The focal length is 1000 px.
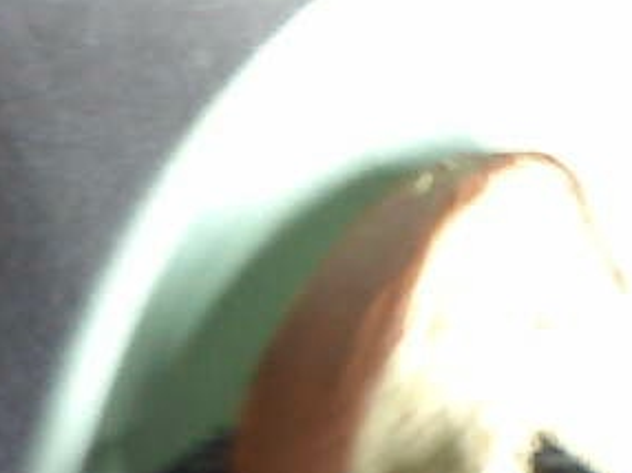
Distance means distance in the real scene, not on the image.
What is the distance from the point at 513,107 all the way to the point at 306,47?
0.169 feet

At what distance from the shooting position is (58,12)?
328mm

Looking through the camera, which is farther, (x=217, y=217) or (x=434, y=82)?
(x=434, y=82)

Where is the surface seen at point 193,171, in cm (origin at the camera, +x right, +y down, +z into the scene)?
(-1.5, -0.8, 12.2)

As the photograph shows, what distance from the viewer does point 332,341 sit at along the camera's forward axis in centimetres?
11.9

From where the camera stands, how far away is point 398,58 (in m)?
0.150

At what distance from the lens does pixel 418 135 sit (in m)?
0.156

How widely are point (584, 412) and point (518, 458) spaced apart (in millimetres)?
16

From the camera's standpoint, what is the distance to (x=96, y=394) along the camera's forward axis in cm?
11.0

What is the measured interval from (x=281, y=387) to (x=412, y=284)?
20mm

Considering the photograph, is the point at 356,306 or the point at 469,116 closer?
the point at 356,306

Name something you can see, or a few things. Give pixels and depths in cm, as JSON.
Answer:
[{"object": "plate", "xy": [542, 38], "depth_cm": 17.2}, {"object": "bread", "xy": [476, 370], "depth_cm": 12.5}]

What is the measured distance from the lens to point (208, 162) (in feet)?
0.408

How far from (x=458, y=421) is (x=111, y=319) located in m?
0.043

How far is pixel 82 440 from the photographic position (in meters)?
0.110

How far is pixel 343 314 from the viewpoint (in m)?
0.121

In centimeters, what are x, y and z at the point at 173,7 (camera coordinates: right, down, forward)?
(-4.9, -7.9, 35.2)
